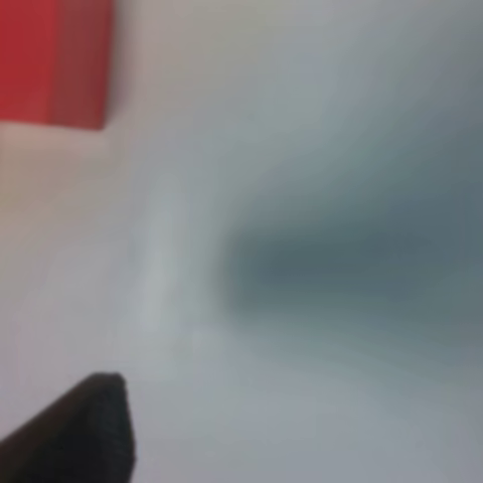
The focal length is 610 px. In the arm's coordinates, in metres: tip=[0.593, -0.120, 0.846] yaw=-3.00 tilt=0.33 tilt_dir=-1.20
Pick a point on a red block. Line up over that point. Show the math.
Red block: pixel (72, 47)
Spot straight below the gripper: (342, 315)
Offset right in the picture ≈ -0.076 m
Offset up in the picture ≈ 0.079 m
Picture right, in the arm's axes = (cos(yaw), sin(yaw)) = (cos(-3.00), sin(-3.00)) = (-0.990, -0.141)
Picture up, in the arm's axes = (-sin(yaw), cos(yaw)) = (0.141, -0.990)
Move = offset right × picture right + offset up × picture up = -0.076 × (-0.990, -0.141) + 0.079 × (0.141, -0.990) = (0.086, -0.067) m
Target = tip + move = (0.593, -0.120) + (0.086, -0.067) = (0.679, -0.187) m
Distance to move = √(0.086² + (-0.067)²) = 0.109 m
Lined up already (within 0.02 m)? 0.109 ≥ 0.02, so no
